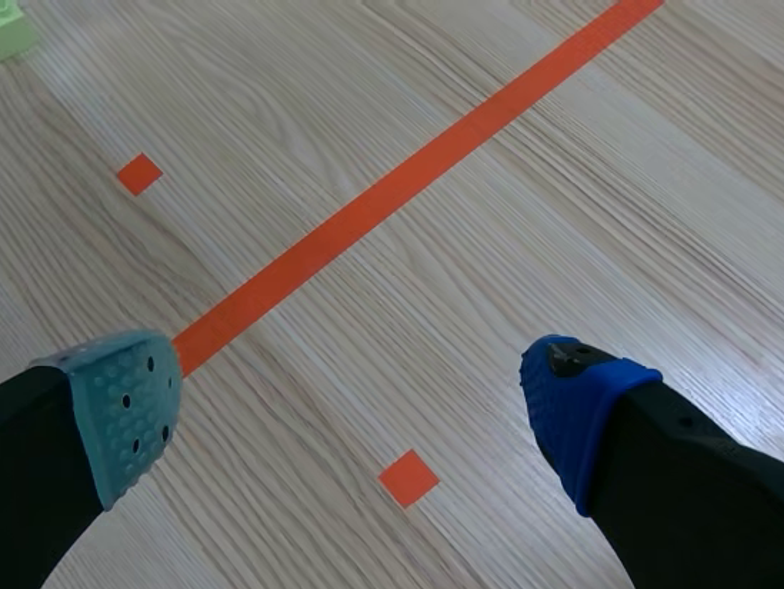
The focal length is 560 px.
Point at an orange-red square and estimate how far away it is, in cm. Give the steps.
Pixel: (409, 478)
Endpoints: (389, 494), (426, 464)
Apparent size = √((426 - 389)² + (494 - 464)²) = 48 px
Actual size ≈ 2.1 cm
Distance from the camera = focal length × actual size / apparent size = 560 × 2.1 / 48 = 24.5 cm
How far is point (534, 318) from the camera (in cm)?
27.4
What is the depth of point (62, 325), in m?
0.27
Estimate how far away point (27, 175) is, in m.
0.30
